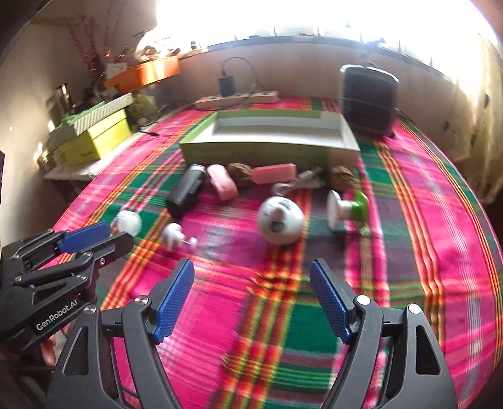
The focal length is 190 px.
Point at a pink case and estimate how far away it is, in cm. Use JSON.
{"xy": [221, 182], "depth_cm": 19.7}
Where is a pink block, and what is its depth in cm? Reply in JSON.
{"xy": [273, 173], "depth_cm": 20.0}
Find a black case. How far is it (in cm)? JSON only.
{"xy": [185, 192], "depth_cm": 19.0}
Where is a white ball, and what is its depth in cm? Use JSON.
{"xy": [129, 223], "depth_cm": 17.5}
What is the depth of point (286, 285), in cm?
13.4
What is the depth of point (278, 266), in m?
0.146
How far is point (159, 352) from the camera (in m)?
0.101
